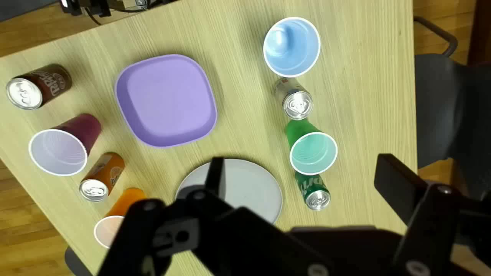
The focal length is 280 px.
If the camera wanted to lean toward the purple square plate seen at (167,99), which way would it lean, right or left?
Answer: left
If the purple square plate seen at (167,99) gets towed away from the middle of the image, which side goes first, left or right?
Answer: left
